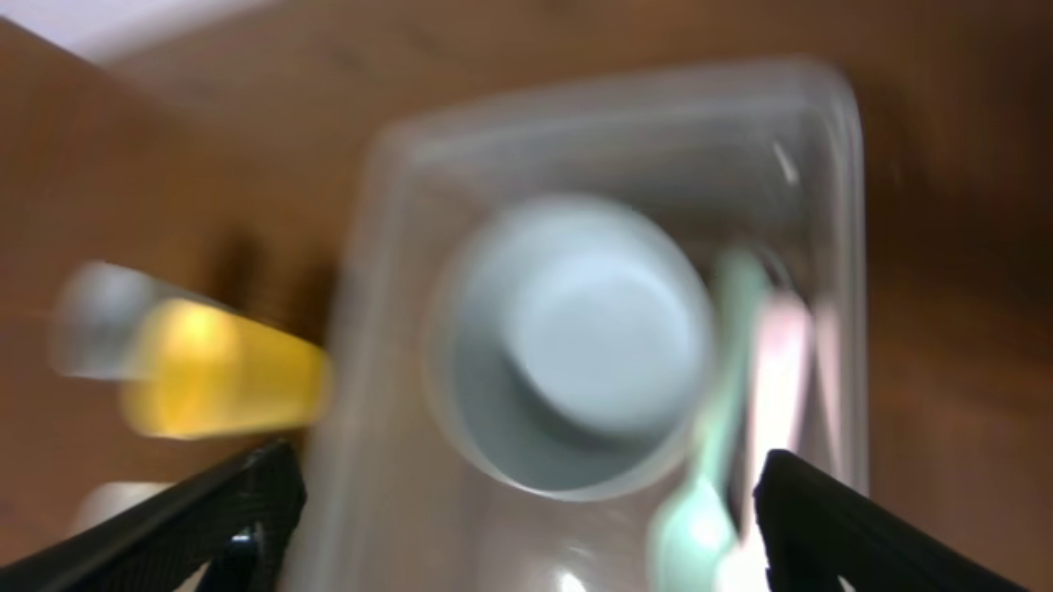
For a 0.067 meters opening, is the pale grey cup at 568,362 narrow enough? Yes or no?
no
Looking at the picture, what's the actual width of the yellow cup at 227,383 in m? Round it. Use a full sentence.
The breadth of the yellow cup at 227,383 is about 0.07 meters.
Of the mint green spoon and the pale grey cup at 568,362, which one is farther from the camera? Use a full sentence.
Ranking the pale grey cup at 568,362 and the mint green spoon by depth, the farther comes out as the pale grey cup.
